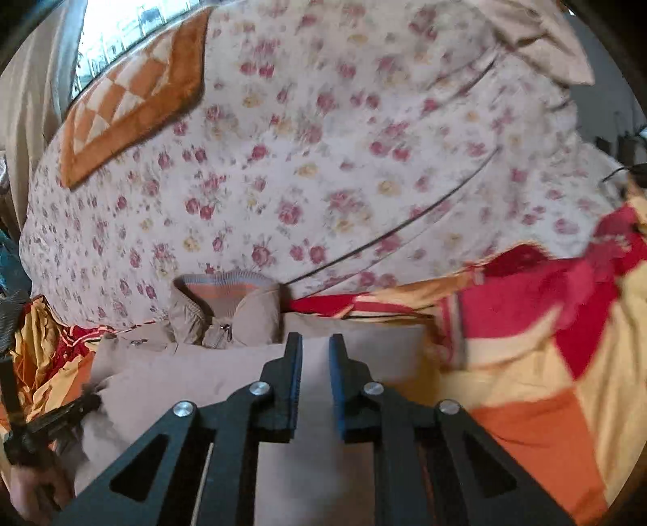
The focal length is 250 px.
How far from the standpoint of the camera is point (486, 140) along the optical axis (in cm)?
23.7

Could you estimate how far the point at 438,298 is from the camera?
23.0cm

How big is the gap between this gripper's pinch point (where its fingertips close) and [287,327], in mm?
132

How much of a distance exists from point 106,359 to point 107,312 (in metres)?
0.119

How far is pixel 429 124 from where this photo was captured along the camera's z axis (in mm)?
262

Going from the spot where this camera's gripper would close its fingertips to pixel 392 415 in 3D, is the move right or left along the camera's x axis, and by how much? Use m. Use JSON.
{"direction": "right", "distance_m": 0.023}

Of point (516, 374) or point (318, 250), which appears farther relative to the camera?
point (318, 250)

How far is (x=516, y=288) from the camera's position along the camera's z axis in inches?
7.59

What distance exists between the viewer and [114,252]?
1.076 feet

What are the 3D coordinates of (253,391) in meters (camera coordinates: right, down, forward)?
(-0.020, 0.038, 0.074)

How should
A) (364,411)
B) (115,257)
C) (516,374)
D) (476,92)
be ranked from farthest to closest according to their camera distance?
(115,257) → (476,92) → (516,374) → (364,411)

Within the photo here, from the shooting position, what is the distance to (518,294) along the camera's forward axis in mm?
188

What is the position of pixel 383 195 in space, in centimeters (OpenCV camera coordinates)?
(8.2, -9.4, 27.1)

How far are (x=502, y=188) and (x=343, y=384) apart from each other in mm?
330

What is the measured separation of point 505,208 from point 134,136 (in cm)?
56.2

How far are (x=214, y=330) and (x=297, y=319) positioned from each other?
0.362 ft

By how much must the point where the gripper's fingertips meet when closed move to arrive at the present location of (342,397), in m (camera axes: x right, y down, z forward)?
(0.009, 0.004, -0.054)

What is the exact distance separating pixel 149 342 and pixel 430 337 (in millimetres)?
349

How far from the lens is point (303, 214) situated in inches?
11.21

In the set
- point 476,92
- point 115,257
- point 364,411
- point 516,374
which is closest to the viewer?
point 364,411

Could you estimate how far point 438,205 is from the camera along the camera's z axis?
261mm

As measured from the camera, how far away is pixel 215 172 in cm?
31.0

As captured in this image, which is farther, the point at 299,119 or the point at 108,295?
the point at 108,295

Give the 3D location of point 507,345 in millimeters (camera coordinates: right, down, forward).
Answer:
(183, 65, 175)

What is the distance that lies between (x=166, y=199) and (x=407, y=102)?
1.238ft

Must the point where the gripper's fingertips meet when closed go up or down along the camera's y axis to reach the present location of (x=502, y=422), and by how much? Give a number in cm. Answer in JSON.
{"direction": "down", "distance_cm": 7.7}
